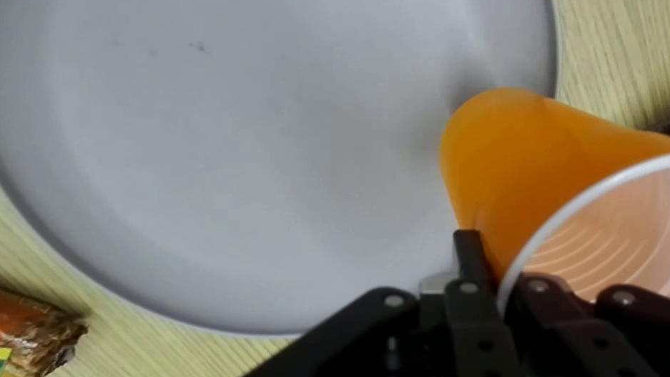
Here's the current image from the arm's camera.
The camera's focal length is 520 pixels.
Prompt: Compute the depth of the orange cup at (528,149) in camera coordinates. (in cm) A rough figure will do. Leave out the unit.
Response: 15

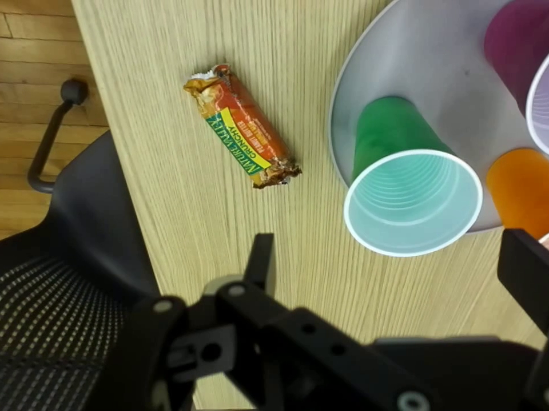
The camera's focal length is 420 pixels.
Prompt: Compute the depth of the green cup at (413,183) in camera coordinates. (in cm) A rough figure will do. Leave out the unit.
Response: 33

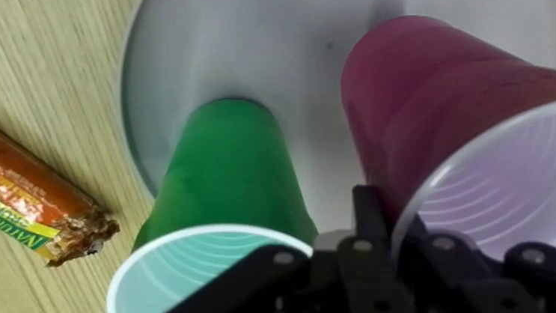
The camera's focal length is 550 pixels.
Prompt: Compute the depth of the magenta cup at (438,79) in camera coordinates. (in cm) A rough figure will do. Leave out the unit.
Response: 16

